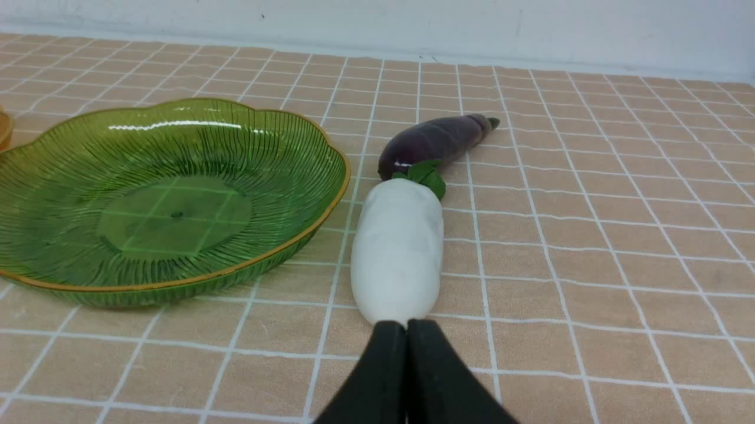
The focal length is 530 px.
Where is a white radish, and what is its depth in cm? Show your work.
Pixel: (397, 251)
Endpoints: (352, 249), (442, 254)
Size in pixels = sqrt((442 - 352)^2 + (254 - 249)^2) = 90 px
Real size ≈ 5.2 cm
Distance = focal length * real size / size in pixels = 530 * 5.2 / 90 = 30.6 cm
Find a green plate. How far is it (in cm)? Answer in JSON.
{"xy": [166, 196], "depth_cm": 39.9}
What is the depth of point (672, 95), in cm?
62.2
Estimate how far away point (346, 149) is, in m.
0.48
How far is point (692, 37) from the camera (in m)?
0.66
